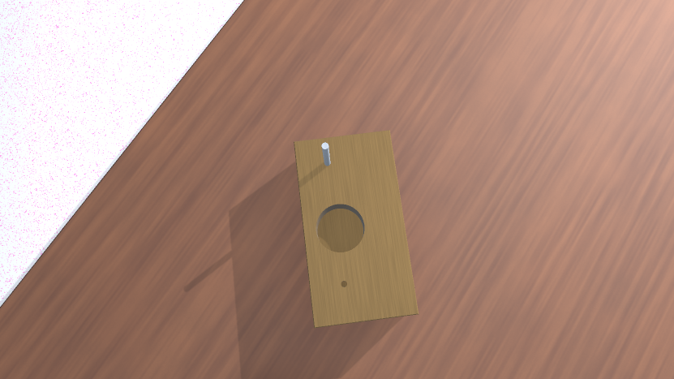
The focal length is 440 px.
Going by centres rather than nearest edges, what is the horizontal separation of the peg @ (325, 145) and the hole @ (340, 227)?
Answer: 1.8 in
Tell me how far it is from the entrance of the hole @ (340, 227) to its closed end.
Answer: 0.7 in
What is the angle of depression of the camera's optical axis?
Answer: 78 degrees
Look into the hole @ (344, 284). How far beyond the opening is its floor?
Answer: 0.3 in
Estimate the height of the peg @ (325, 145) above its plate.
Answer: 1.5 in
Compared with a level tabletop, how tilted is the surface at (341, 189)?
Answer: 0 degrees
